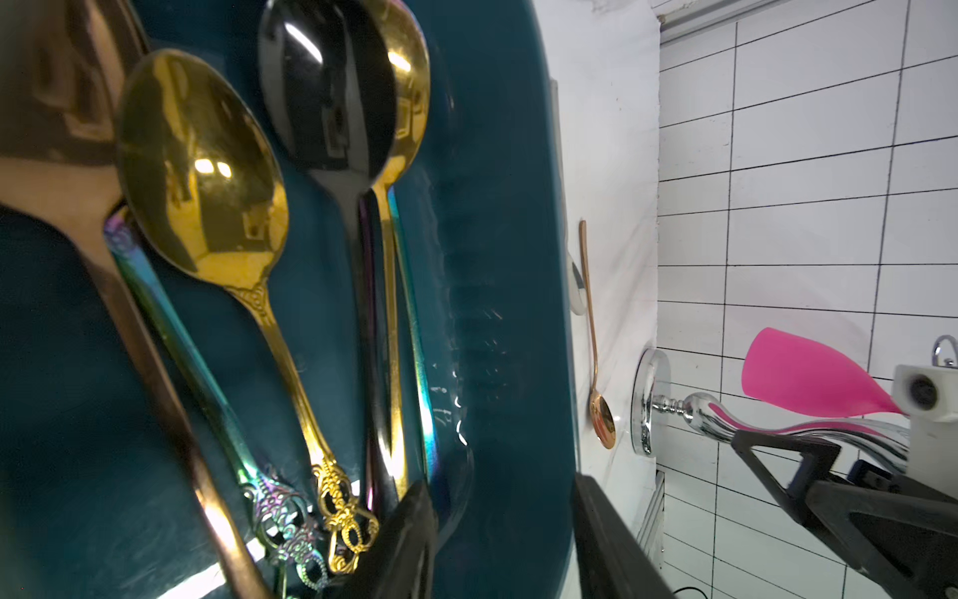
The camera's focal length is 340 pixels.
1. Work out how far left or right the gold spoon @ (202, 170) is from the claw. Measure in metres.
left 0.066
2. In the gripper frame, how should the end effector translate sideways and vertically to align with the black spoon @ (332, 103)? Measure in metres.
left 0.046 / up 0.092
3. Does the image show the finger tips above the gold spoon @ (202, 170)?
no
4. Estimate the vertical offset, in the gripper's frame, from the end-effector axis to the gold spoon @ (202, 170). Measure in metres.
up 0.078
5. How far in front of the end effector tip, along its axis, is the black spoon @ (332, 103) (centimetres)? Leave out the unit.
4.6
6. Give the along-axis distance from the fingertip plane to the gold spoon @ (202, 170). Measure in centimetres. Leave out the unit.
1.8
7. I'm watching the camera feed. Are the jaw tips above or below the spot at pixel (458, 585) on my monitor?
above
